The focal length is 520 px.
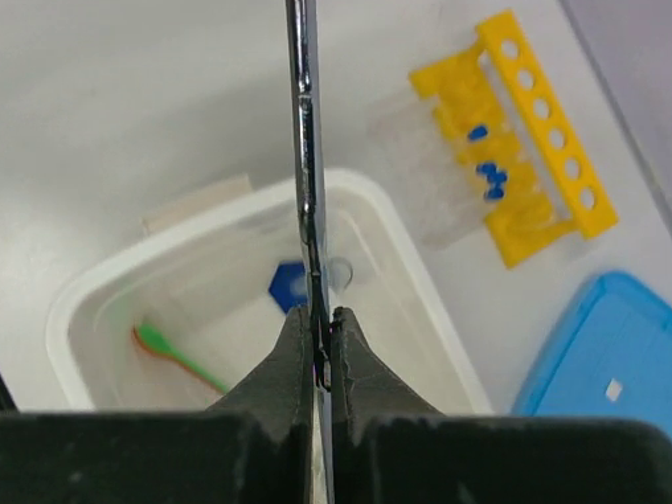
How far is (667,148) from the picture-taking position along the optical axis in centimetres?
60.4

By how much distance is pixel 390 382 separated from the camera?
0.090 metres

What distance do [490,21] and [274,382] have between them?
0.488m

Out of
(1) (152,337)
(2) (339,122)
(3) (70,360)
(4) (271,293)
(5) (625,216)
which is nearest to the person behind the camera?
(3) (70,360)

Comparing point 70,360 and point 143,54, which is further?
point 143,54

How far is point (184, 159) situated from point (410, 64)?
262mm

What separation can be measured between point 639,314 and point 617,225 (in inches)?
4.11

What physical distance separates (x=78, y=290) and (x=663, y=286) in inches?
24.43

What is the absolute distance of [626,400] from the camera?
1.854 ft

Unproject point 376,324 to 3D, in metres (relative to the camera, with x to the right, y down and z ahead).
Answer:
(0.034, 0.062, 0.442)

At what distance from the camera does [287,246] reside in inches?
19.94

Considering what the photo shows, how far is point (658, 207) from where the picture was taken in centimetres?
62.1

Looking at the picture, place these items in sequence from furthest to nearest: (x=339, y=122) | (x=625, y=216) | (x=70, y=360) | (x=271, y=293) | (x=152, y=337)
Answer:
(x=625, y=216) → (x=339, y=122) → (x=271, y=293) → (x=152, y=337) → (x=70, y=360)

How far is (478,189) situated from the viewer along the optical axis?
1.830 ft

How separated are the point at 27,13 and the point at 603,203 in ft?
1.864

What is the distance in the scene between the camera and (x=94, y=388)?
1.002 ft

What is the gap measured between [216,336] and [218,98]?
231mm

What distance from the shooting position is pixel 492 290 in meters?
0.554

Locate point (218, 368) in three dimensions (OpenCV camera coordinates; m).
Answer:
(-0.109, 0.109, 0.479)

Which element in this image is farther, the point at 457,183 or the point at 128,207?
the point at 457,183

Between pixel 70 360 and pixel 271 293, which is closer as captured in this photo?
pixel 70 360

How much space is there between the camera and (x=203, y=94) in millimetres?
505

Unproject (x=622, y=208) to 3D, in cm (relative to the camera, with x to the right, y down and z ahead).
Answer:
(33.7, -5.1, 60.6)
